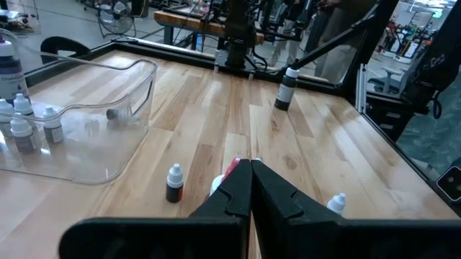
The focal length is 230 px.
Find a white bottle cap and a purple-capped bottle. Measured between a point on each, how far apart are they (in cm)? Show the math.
White bottle cap: pixel (175, 179), depth ≈ 25.5 cm
Purple-capped bottle: pixel (13, 85), depth ≈ 32.1 cm
Offset in the image plane ≈ 26.8 cm
Depth offset = 32.1 − 25.5 = 6.6 cm
Distance = √(offset in the image plane² + depth offset²) = √(26.8² + 6.6²) = 27.6 cm
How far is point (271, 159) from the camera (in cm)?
38.1
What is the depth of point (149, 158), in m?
0.323
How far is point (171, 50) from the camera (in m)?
0.745
